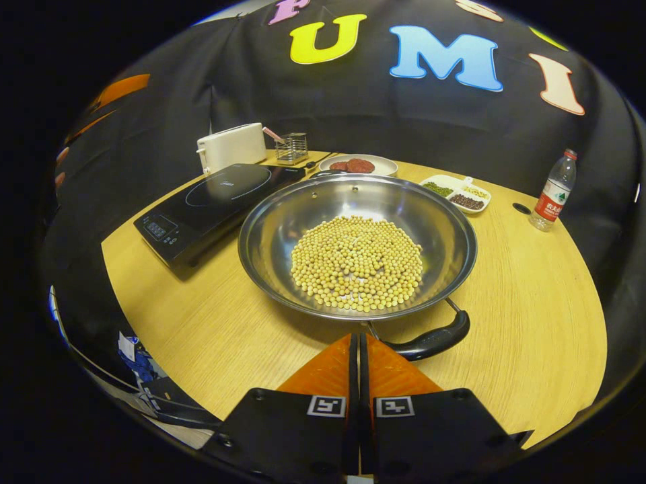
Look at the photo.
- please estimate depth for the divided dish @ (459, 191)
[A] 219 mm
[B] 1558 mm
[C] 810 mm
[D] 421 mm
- D
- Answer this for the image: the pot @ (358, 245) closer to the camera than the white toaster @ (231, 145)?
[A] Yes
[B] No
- A
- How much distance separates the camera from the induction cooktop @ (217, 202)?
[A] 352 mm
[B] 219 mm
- A
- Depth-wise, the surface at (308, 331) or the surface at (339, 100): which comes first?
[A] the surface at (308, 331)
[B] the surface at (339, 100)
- A
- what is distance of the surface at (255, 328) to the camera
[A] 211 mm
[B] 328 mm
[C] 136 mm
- A
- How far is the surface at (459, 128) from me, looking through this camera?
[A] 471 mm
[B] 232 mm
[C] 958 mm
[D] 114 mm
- A
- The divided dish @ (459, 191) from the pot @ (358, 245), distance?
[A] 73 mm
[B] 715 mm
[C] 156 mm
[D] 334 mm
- D
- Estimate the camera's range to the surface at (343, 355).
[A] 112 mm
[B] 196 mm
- A
